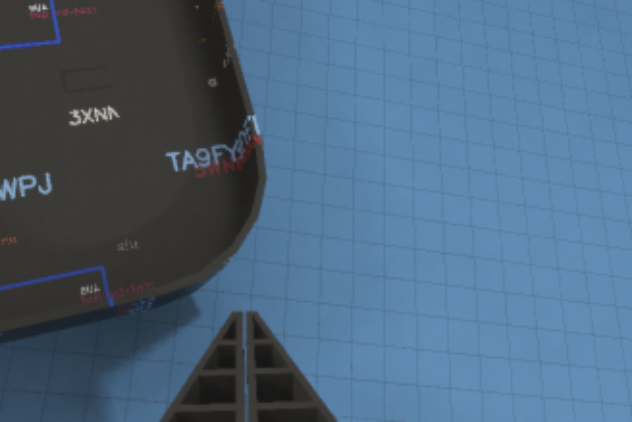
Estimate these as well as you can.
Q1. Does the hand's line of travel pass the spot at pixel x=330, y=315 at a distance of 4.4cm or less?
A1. yes

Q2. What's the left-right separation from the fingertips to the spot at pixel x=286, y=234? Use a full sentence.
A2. The lateral move that lines the hand up with the spot at pixel x=286, y=234 is 1.6cm right.

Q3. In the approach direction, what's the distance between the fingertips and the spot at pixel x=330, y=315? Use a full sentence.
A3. The axial distance from the jaws to the spot at pixel x=330, y=315 is 2.7cm.

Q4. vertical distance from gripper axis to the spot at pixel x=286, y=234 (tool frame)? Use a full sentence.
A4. In the gripper's frame, the spot at pixel x=286, y=234 sits relative to its pointing line, up or down, at 0.9cm up.

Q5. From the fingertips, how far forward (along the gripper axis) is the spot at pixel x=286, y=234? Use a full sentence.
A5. Moving straight along its axis, the tool tip reaches the level of the spot at pixel x=286, y=234 after 4.5cm.

